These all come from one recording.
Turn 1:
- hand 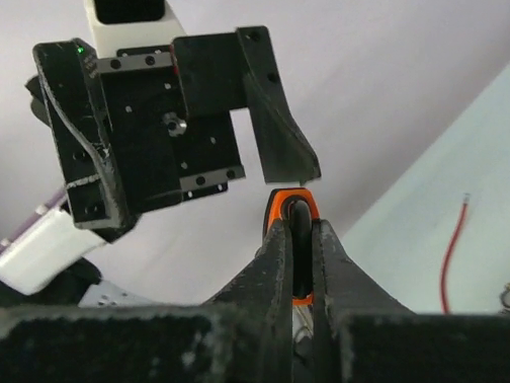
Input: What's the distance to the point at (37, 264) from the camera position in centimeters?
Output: 48.1
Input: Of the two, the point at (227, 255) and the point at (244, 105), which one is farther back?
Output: point at (227, 255)
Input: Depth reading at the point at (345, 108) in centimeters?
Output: 80.1
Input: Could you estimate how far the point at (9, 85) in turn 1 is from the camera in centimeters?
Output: 72.5
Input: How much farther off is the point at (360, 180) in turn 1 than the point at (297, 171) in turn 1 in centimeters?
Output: 63.0
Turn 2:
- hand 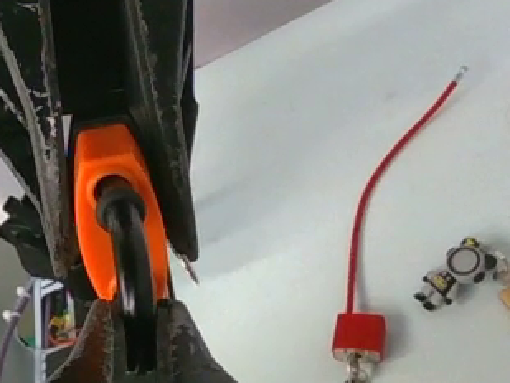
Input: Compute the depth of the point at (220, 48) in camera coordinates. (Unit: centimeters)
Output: 87.6
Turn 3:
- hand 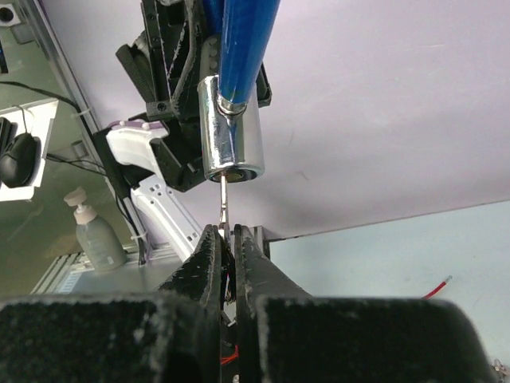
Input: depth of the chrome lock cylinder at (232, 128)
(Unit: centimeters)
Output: 12.0
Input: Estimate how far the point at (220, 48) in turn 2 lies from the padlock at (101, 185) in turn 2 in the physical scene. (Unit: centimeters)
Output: 74.1
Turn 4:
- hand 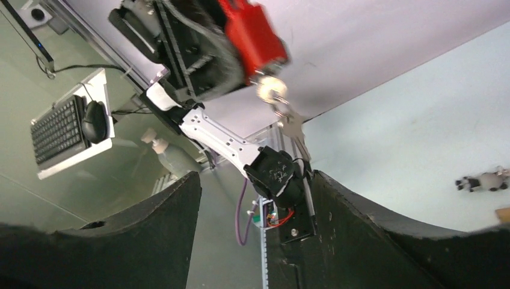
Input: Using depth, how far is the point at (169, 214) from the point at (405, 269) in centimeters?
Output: 7.3
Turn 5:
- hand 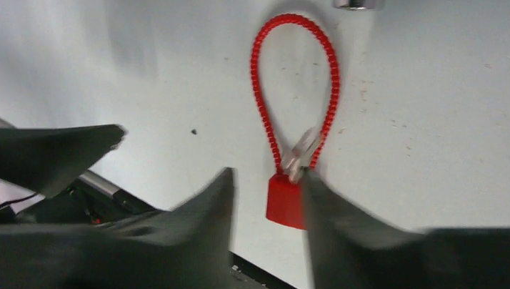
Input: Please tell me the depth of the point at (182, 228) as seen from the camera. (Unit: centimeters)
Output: 7.8
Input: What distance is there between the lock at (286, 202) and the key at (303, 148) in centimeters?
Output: 3.8
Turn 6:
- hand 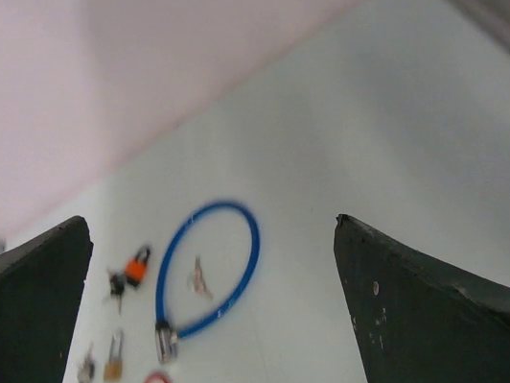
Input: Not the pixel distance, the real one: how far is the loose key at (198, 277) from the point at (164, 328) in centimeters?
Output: 8.7
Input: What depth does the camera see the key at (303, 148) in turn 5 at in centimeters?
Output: 20.8
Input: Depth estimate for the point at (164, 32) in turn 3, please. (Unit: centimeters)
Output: 21.0
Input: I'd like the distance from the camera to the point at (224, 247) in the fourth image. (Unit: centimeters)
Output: 59.7
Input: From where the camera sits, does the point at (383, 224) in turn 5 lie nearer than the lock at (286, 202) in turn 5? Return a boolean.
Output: True
